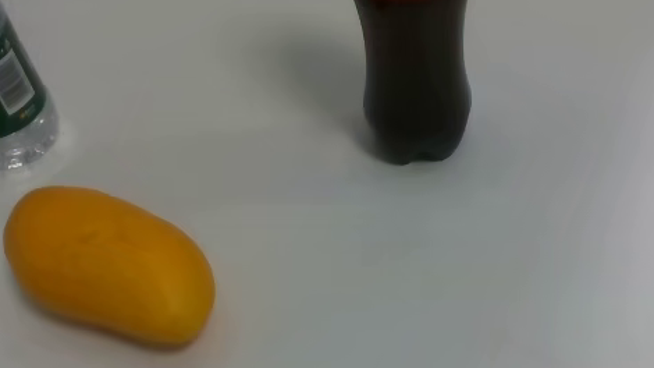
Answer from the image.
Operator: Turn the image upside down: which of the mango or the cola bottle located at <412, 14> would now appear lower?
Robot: the cola bottle
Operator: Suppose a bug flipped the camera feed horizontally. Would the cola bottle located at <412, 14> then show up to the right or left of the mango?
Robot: left
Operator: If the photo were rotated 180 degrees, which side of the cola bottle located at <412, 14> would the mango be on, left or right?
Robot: right
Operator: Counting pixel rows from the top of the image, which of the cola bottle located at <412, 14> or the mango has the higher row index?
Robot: the mango
